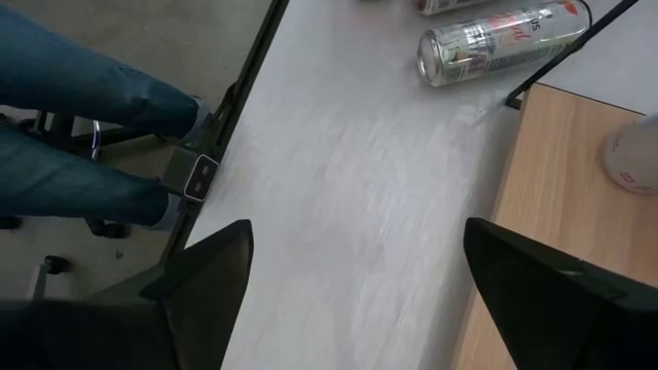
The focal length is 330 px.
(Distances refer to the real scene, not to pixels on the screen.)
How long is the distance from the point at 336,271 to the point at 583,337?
0.929 ft

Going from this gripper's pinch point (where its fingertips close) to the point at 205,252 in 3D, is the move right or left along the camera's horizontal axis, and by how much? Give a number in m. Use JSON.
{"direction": "left", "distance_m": 0.040}

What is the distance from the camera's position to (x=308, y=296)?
1.105 ft

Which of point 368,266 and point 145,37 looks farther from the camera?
point 145,37

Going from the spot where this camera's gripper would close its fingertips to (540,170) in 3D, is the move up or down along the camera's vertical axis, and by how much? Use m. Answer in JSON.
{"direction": "up", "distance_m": 0.032}

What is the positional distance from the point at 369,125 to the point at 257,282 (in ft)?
0.67

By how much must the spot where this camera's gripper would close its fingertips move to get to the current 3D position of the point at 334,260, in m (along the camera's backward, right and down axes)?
(-0.233, -0.004, 0.059)

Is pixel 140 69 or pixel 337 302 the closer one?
pixel 337 302

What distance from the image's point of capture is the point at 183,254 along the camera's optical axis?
0.260 feet

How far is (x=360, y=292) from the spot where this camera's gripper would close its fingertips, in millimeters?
245

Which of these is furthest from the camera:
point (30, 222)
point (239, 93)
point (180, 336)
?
point (30, 222)

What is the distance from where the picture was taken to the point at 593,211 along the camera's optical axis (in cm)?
29.8

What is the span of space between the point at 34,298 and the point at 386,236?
132.9cm

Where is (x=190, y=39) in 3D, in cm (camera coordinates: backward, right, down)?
(-127.0, -52.9, -55.8)

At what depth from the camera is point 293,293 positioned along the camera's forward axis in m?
0.34

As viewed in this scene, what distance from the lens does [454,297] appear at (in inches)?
13.07

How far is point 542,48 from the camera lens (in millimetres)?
320

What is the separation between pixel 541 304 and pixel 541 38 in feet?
1.08

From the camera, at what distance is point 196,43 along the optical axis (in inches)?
49.82

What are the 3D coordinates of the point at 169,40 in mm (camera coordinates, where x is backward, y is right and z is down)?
(-1273, -614, -556)

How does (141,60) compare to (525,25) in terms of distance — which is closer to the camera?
(525,25)

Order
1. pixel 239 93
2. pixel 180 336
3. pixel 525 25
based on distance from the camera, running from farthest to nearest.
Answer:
pixel 239 93, pixel 525 25, pixel 180 336

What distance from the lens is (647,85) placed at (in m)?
0.36

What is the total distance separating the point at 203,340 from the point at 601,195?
35.9 cm

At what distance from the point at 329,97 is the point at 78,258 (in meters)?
1.26

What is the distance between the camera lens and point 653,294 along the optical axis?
66 millimetres

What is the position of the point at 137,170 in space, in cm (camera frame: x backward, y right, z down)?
(-121.4, -70.1, -5.4)
